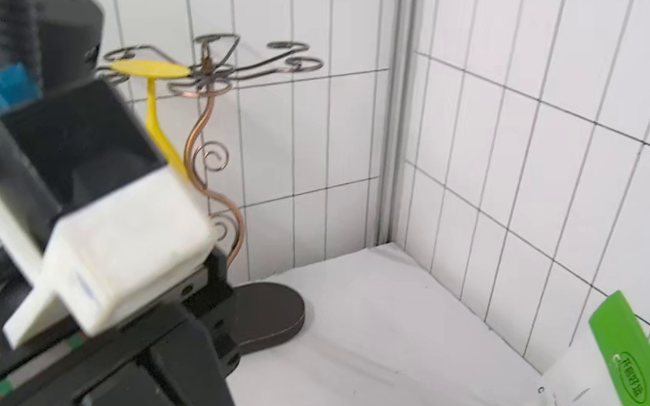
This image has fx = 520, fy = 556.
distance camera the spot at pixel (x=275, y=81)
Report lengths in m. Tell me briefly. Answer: Looks like 0.745 m.
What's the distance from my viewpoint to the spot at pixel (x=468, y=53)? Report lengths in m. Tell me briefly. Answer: 0.711 m from the camera.
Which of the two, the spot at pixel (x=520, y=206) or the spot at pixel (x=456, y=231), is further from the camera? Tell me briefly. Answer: The spot at pixel (x=456, y=231) is more distant.
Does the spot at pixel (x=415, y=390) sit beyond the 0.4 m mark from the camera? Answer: Yep.
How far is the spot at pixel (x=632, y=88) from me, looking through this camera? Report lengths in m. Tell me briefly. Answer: The depth is 0.509 m.
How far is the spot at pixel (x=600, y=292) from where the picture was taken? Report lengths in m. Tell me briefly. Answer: The camera is 0.564 m from the spot at pixel (x=600, y=292).
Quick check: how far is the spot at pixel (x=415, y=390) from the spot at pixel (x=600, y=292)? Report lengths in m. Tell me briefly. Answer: Estimated: 0.238 m.
